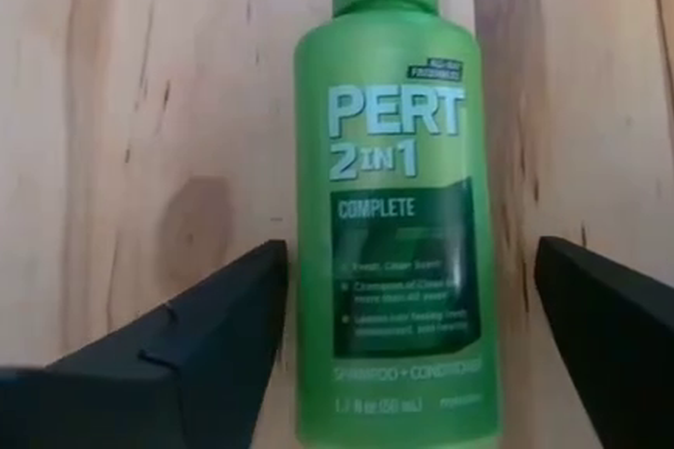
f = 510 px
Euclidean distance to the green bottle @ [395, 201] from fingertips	3 centimeters
